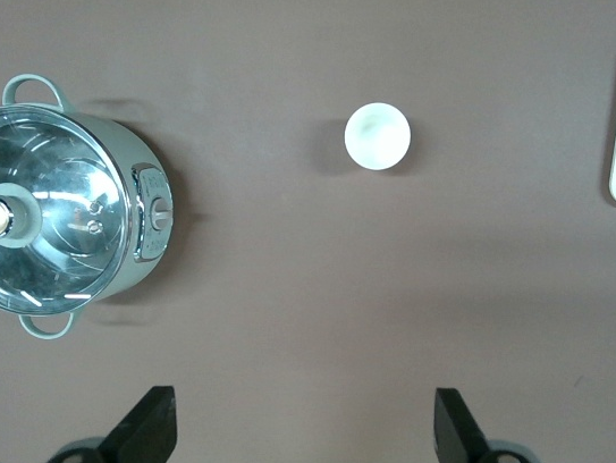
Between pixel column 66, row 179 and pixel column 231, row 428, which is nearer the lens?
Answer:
pixel column 66, row 179
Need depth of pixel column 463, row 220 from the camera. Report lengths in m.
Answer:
0.597 m
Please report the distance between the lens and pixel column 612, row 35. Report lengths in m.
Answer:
0.551 m
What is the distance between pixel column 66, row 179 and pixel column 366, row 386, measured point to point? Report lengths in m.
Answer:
0.491 m
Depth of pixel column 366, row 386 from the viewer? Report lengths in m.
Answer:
0.637 m
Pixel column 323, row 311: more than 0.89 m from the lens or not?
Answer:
no
